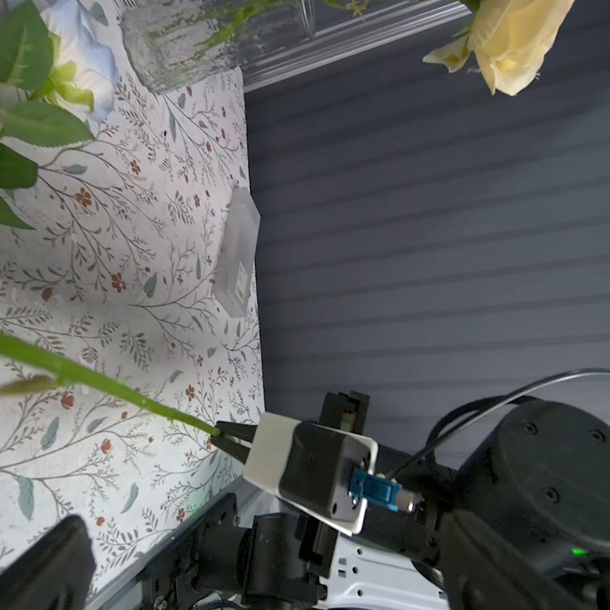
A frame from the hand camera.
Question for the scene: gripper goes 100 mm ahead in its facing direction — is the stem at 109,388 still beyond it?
yes
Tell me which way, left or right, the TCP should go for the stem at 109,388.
left
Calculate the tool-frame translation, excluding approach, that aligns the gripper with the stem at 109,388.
137 mm left / 106 mm down
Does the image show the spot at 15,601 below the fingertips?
yes
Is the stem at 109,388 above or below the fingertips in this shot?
above
